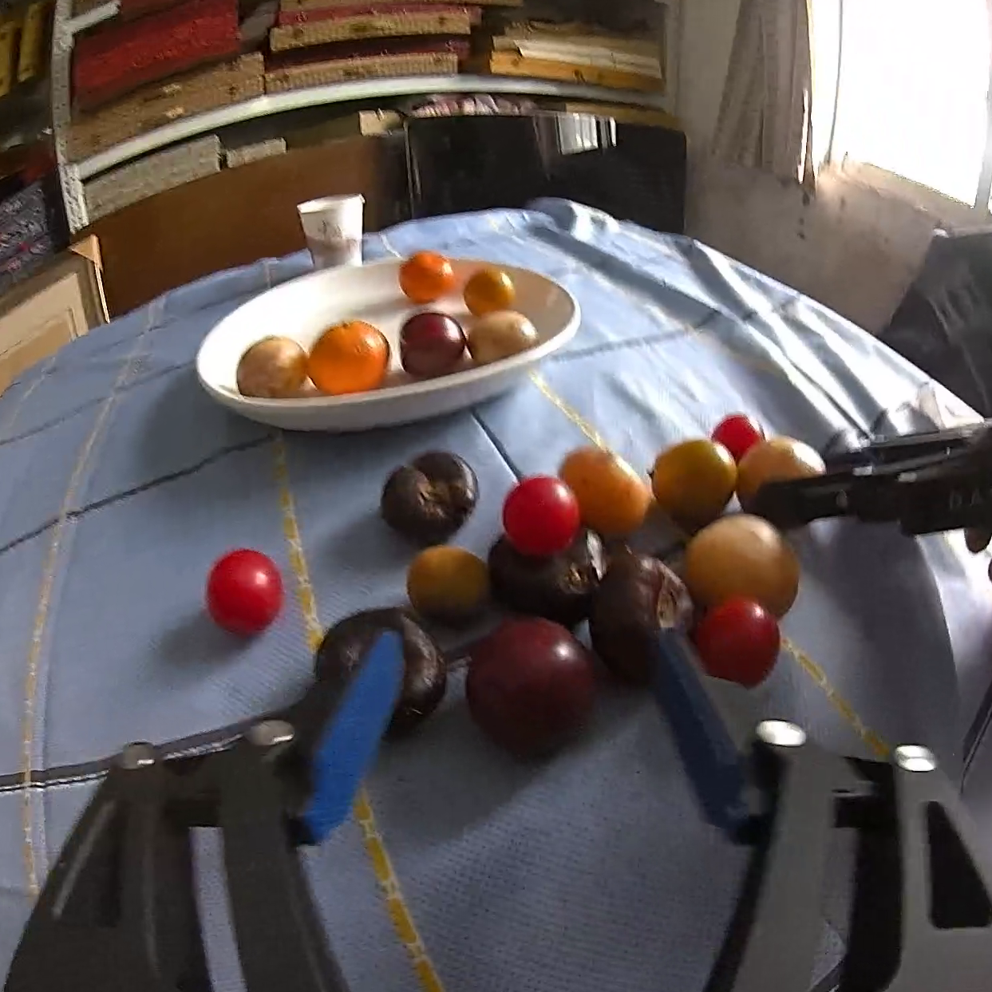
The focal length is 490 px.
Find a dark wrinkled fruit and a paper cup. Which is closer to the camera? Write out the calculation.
Dark wrinkled fruit: pixel (432, 495), depth ~ 19.4 cm
Paper cup: pixel (330, 221), depth ~ 41.8 cm
Compare the depths: 19.4 < 41.8
Closer to the camera: dark wrinkled fruit
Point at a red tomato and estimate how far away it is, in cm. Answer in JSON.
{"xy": [245, 585], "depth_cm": 15.4}
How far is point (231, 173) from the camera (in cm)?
84.8
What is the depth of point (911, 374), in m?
0.338
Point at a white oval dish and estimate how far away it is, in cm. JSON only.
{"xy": [321, 300], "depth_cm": 35.9}
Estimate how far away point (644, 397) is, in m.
0.289
